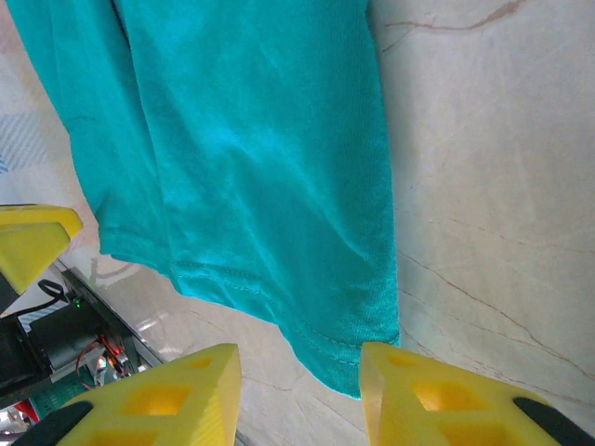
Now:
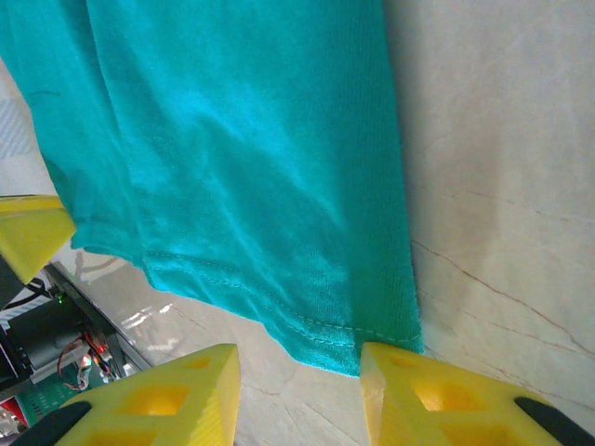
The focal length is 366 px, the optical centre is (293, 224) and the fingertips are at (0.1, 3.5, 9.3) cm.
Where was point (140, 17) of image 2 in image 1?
[178, 63]
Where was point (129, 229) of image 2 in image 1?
[154, 239]
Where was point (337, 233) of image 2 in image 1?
[342, 248]
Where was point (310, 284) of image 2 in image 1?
[315, 292]
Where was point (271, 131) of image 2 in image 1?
[290, 167]
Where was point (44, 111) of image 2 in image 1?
[80, 133]
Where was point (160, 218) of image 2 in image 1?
[189, 232]
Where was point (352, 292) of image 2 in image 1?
[355, 300]
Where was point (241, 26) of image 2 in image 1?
[266, 84]
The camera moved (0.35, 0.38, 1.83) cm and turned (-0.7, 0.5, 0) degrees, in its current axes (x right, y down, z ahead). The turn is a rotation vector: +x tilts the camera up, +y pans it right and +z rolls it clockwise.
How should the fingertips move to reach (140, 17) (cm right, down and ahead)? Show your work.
Match in image 1: (178, 63)
Lens distortion: small
Without the rotation = (178, 63) rotated by (0.7, -0.5, 0) degrees = (174, 57)
Disparity in y = 57 - 17 = 40 px
Pixels from centre = 57 - 224 = -167 px
Depth = (focal length * move down - pixels from centre * move ahead) / disparity = (366 * 0.38 - (-167) * 1.83) / 40 = (139.08 - (-305.61)) / 40 = 444.69 / 40 = 11.1 cm
Right of the camera = (x - centre x) * depth / focal length = (140 - 293) * 11.1 / 366 = -4.6 cm
Down from the camera = (y - centre y) * depth / focal length = (17 - 224) * 11.1 / 366 = -6.3 cm
From the fingertips = (right, down, depth) - fingertips = (-4.6, -6.3, 11.1) - (0.1, 3.5, 9.3) = (-4.7, -9.8, 1.8) cm
Between the fingers? no
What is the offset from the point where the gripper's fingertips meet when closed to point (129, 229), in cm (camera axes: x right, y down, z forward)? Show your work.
Match in image 1: (154, 239)
Lens distortion: small
Without the rotation = (154, 239) rotated by (0.7, -0.5, 0) degrees = (150, 235)
Disparity in x = 150 - 129 = 21 px
Pixels from centre = 150 - 293 = -143 px
Depth = (focal length * move right - pixels from centre * move ahead) / disparity = (366 * 0.35 - (-143) * 1.83) / 21 = (128.1 - (-261.69)) / 21 = 389.79 / 21 = 18.6 cm
Right of the camera = (x - centre x) * depth / focal length = (129 - 293) * 18.6 / 366 = -8.3 cm
Down from the camera = (y - centre y) * depth / focal length = (229 - 224) * 18.6 / 366 = 0.3 cm
From the fingertips = (right, down, depth) - fingertips = (-8.3, 0.3, 18.6) - (0.1, 3.5, 9.3) = (-8.4, -3.2, 9.3) cm
Between the fingers? no
